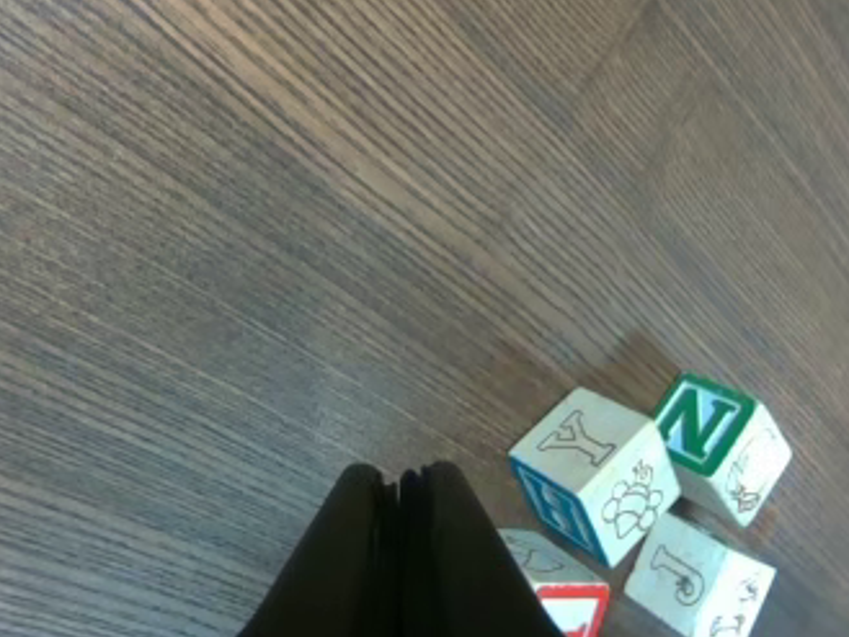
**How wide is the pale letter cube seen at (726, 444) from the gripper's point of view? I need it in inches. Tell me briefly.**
The pale letter cube seen at (726, 444): about 1.5 inches.

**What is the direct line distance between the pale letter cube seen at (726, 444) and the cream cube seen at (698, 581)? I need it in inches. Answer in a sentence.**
My estimate is 1.9 inches.

